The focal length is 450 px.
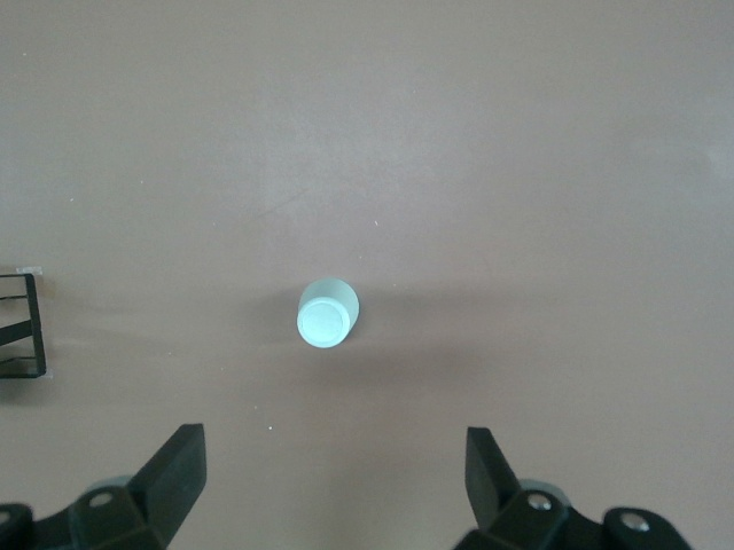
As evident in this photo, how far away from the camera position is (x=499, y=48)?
517mm

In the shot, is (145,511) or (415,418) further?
(415,418)

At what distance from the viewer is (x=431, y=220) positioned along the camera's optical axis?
543 mm

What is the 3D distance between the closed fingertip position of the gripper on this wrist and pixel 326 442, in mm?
449

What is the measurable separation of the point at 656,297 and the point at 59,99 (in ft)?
2.524

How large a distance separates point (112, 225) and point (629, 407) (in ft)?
2.289

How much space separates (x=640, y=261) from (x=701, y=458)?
0.936 feet

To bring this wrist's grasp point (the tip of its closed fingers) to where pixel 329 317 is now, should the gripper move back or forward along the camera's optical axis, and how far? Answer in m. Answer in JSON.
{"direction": "forward", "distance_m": 0.312}

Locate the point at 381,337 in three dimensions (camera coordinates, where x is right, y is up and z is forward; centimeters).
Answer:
(1.4, -7.7, 56.3)

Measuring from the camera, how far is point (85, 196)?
534 mm

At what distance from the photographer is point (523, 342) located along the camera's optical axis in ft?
1.855

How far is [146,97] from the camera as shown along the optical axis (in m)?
0.519

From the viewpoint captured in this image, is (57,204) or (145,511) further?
(57,204)

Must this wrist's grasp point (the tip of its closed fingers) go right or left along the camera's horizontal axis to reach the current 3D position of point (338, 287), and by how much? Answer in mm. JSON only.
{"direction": "left", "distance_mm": 26}

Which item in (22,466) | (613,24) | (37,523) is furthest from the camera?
(22,466)

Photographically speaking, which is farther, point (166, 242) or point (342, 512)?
point (342, 512)

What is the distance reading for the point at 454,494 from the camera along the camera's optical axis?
59.3 centimetres

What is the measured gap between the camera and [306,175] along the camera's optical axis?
21.03 inches

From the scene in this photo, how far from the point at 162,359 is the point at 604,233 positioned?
57.9 centimetres

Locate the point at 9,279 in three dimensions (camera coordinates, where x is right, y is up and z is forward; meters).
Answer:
(-0.445, -0.003, 0.543)

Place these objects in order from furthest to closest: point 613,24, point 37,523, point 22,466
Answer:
1. point 22,466
2. point 613,24
3. point 37,523

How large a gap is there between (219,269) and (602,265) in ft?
1.567

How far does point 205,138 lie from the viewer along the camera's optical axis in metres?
0.527

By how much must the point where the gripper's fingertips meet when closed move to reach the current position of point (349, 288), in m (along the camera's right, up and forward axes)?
(-0.015, 0.046, 0.384)

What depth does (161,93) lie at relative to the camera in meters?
0.519

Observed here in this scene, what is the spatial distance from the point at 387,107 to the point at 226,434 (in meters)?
0.461

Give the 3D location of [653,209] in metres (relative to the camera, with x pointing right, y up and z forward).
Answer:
(0.350, 0.084, 0.544)
